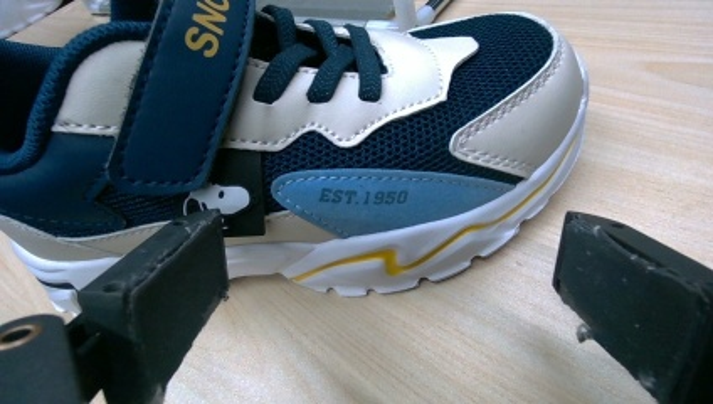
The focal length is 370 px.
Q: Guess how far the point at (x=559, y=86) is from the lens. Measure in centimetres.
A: ~10.8 cm
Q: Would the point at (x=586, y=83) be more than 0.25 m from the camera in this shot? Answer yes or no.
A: no
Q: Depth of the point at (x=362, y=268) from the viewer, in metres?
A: ~0.117 m
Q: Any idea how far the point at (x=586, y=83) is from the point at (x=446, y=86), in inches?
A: ~2.0 in
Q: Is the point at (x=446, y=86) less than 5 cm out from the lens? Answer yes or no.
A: no
